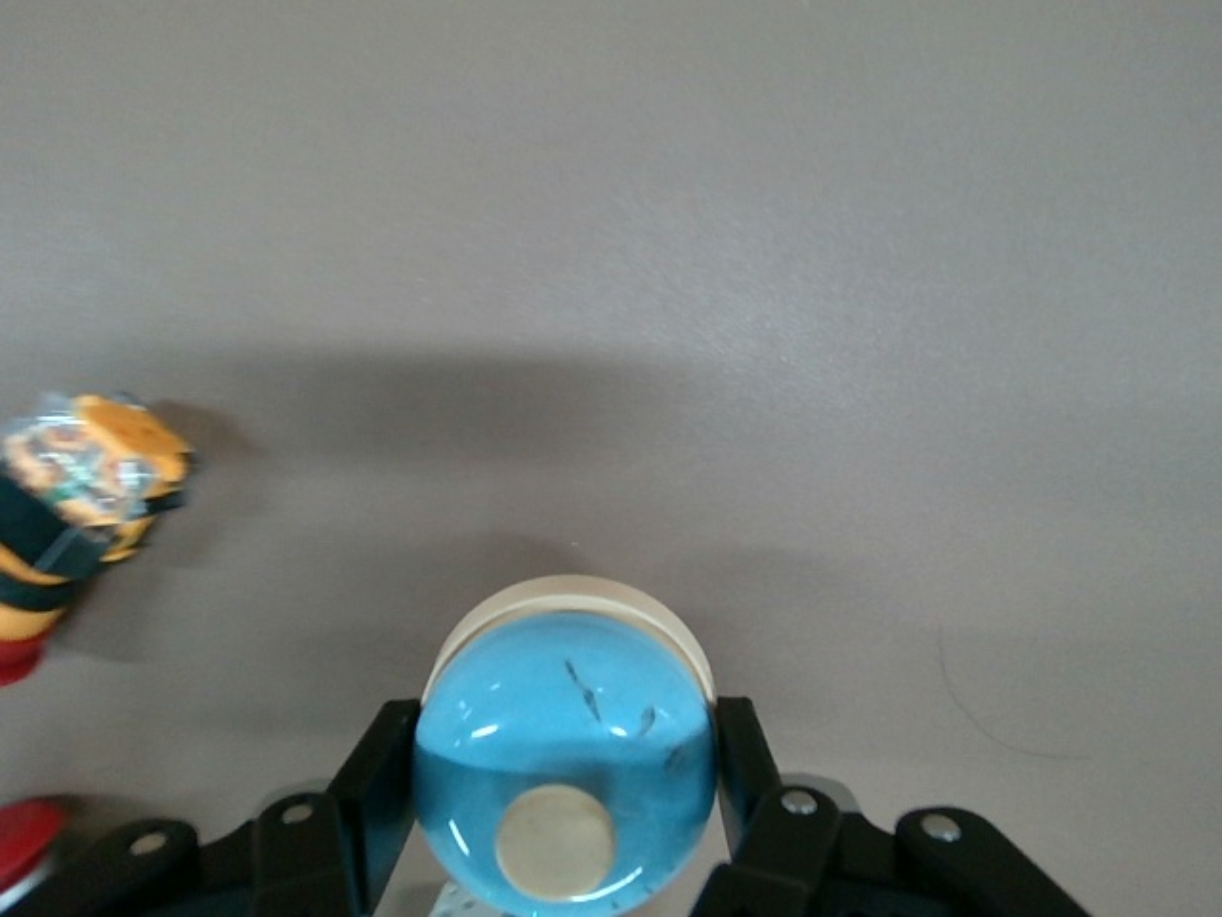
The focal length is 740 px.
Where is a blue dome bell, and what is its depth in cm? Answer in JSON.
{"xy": [566, 753], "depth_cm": 12.1}
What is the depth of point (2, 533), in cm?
18.2
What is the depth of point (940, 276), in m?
0.21
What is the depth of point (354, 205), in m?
0.20
